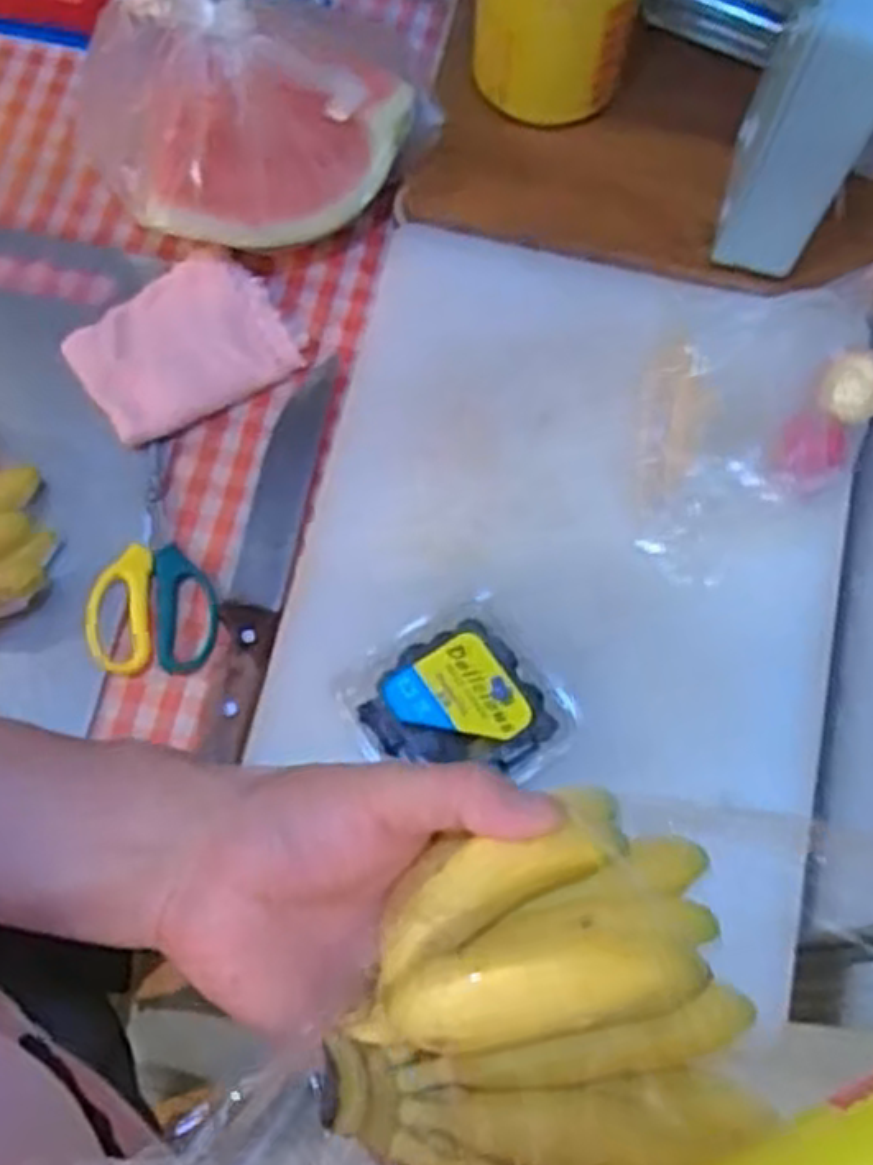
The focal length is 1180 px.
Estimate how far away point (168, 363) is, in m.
0.71
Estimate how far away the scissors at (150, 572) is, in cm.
69.2
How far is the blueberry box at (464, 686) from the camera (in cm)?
62.9
